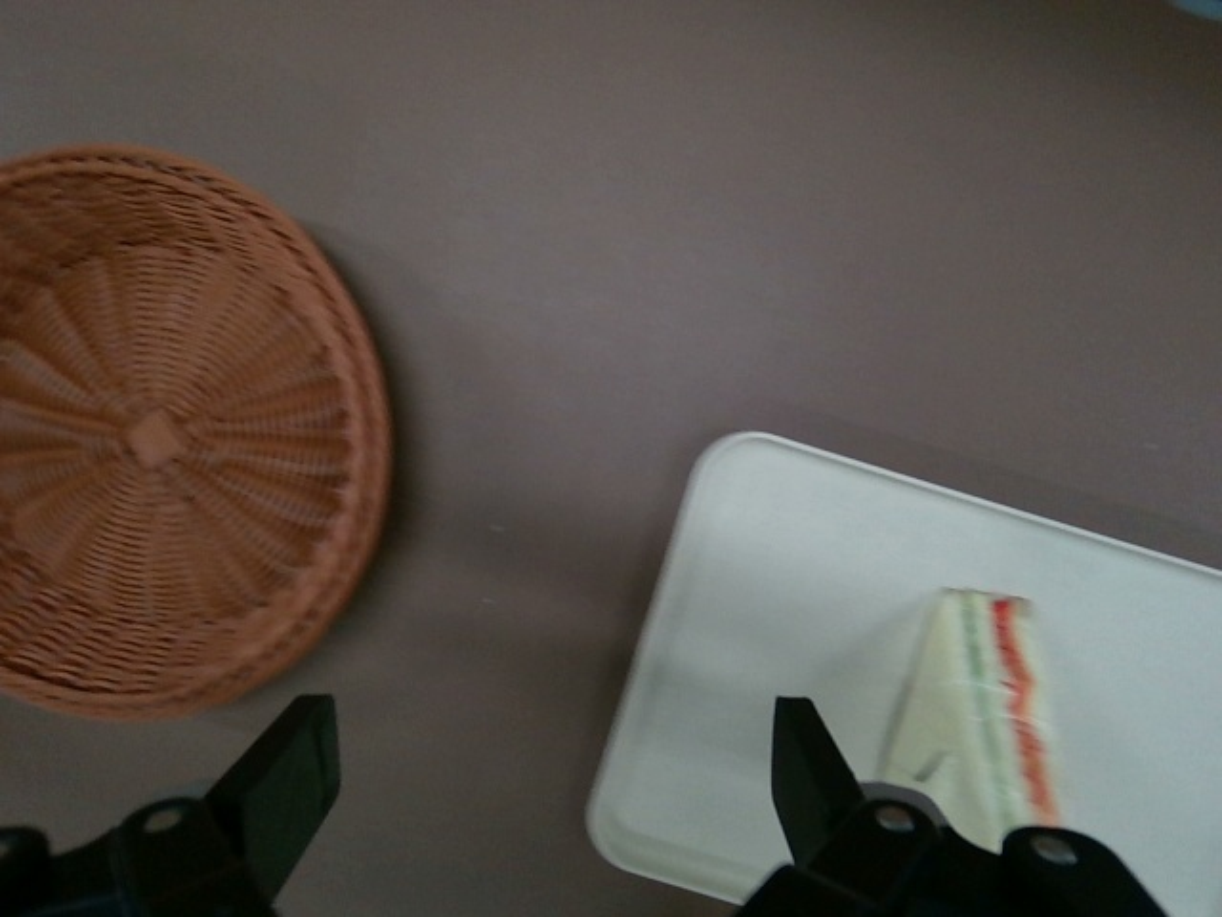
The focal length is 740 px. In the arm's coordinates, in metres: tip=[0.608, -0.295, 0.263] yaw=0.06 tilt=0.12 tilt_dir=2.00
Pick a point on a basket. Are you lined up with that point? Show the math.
Basket: at (197, 421)
Going straight down, the gripper lands at: (613, 536)
Offset right in the picture ≈ -0.233 m
Offset up in the picture ≈ 0.070 m
Picture right, in the arm's axes = (cos(yaw), sin(yaw)) = (cos(0.06), sin(0.06)) = (0.998, 0.060)
Picture up, in the arm's axes = (-sin(yaw), cos(yaw)) = (-0.060, 0.998)
Move = offset right × picture right + offset up × picture up = -0.233 × (0.998, 0.060) + 0.070 × (-0.060, 0.998) = (-0.237, 0.056) m
New position = tip + move = (0.608, -0.295) + (-0.237, 0.056) = (0.371, -0.239) m
Distance to move = √((-0.237)² + 0.056²) = 0.244 m
Lined up (within 0.02 m)? 0.244 ≥ 0.02, so no
